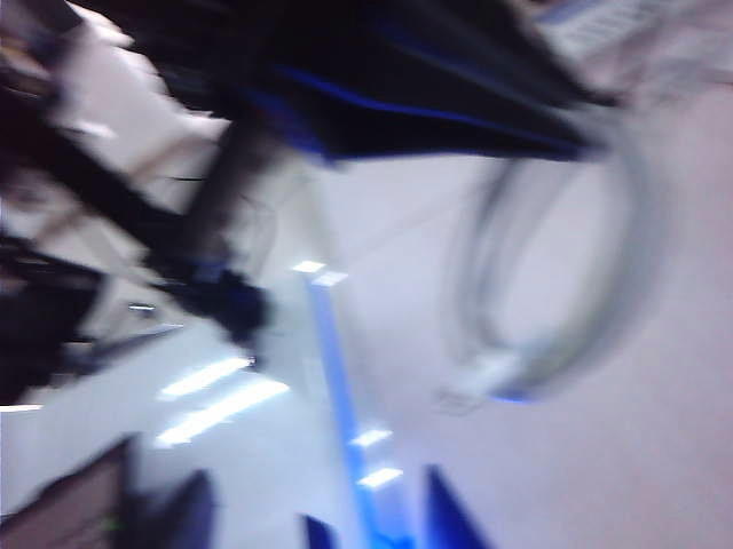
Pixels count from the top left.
### Given 30 cm, is the spot at (649, 18) nearer the camera than that? True or false?
false

### Looking at this photo, would you say the spot at (695, 24) is nearer to the camera than the spot at (567, 470)? True or false?
false

### Depth reading at the spot at (458, 177) (centimetres)?
56.5 cm

### Is it the case that the spot at (209, 368) is closer to the camera than the spot at (466, 500)? True or false?
false

### quick q: the spot at (525, 225) under 73 cm from the cam? True or false?
true

